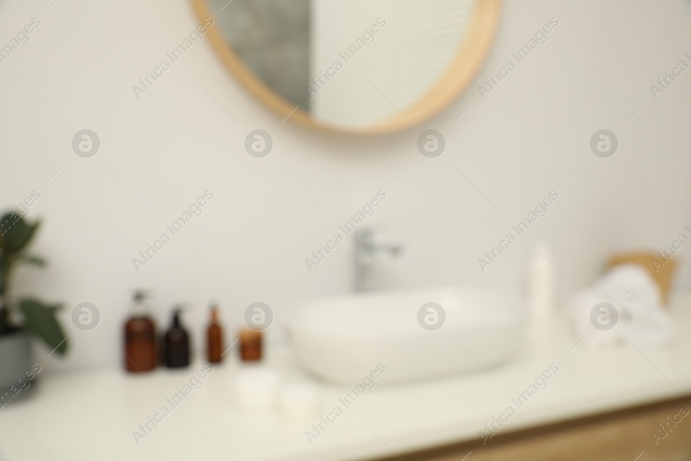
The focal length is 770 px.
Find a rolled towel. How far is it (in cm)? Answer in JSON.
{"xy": [622, 309], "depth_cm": 171.4}
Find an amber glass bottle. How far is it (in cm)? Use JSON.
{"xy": [140, 337], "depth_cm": 149.7}
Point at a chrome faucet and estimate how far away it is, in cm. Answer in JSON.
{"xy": [368, 257], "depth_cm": 175.0}
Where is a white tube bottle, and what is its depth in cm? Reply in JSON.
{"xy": [541, 284], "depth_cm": 188.8}
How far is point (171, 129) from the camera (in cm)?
157.0
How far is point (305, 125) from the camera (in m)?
1.669
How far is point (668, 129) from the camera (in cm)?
214.8
